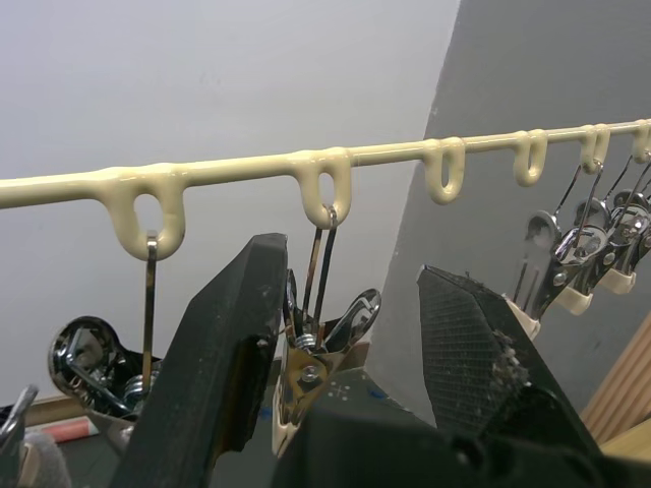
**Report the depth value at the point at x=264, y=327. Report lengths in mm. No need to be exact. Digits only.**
66

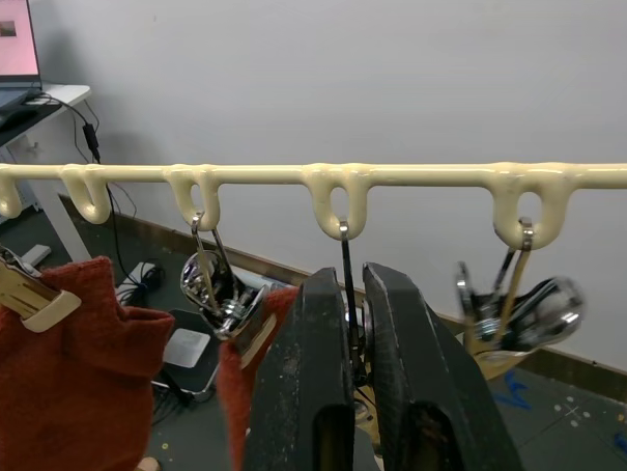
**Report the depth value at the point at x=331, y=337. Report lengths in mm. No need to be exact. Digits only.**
70

